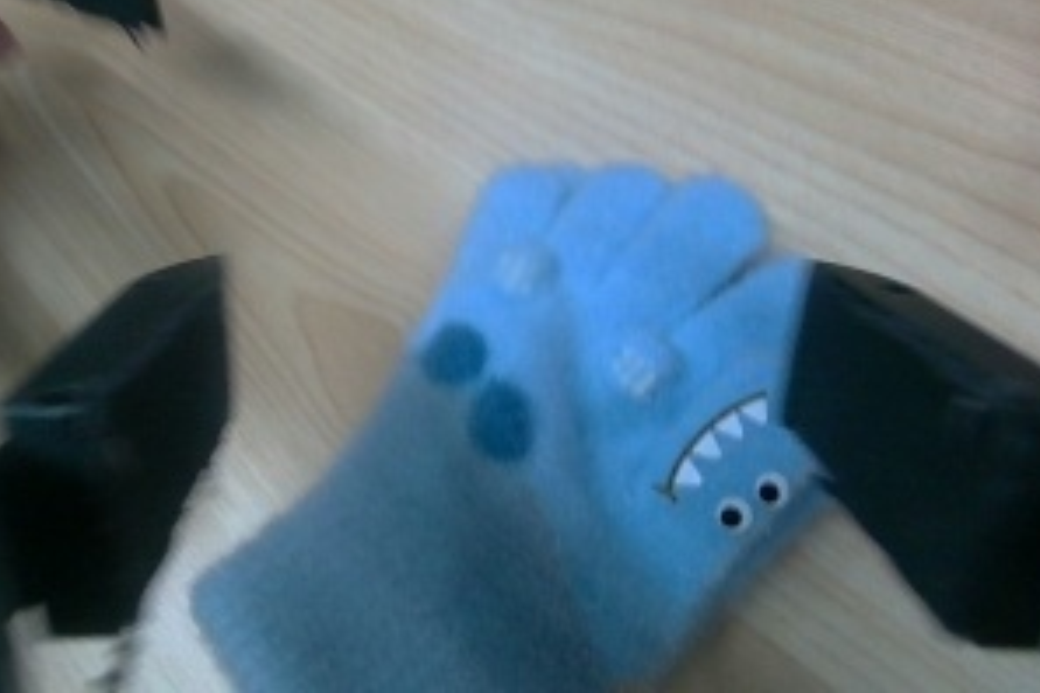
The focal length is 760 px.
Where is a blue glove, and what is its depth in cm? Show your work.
Pixel: (586, 446)
Opposite edges: (400, 372), (721, 604)
Span in the image = sqrt((721 - 400)**2 + (604 - 372)**2) = 396 px
Actual span ~ 7.2 cm
Depth = focal length * actual span / span in the image = 760 * 7.2 / 396 = 13.8 cm
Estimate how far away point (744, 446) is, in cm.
13.3
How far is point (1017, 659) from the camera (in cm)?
10.5
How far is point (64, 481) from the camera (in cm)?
6.4
